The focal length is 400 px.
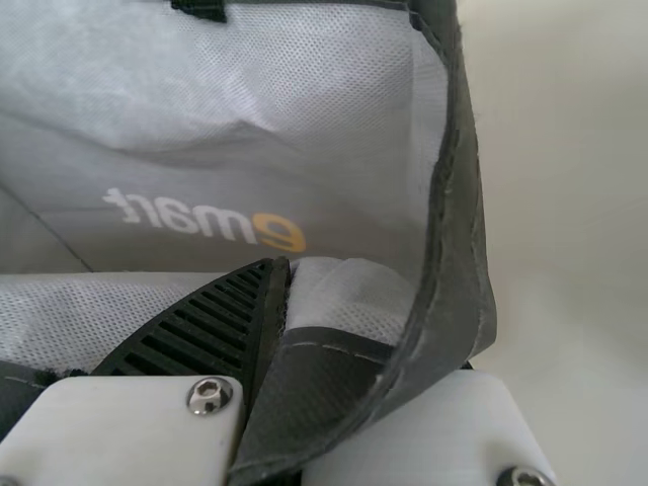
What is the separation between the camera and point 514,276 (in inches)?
10.79
